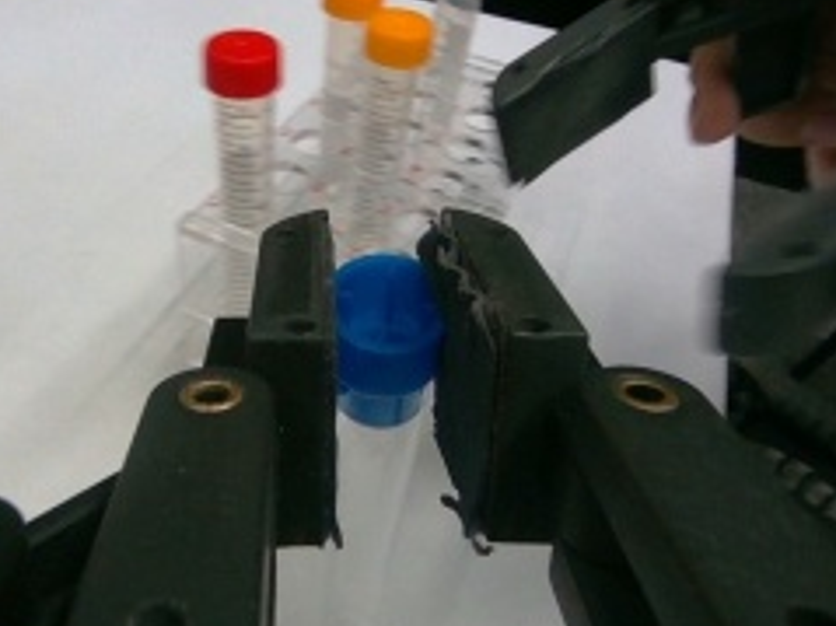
Question: At a 4 centimetres opening, is the orange cap at [400, 29] too wide for the gripper fingers? Write 1 for yes and 0 for no.
Answer: 0

Question: With respect to the image's vertical axis, is the blue cap at [390, 330] displaced down or up from the orange cap at [400, 29]?
Answer: down

Question: Is the orange cap at [400, 29] a place that the blue cap at [390, 330] reaches by moving closer to the camera or farther from the camera?
Answer: farther

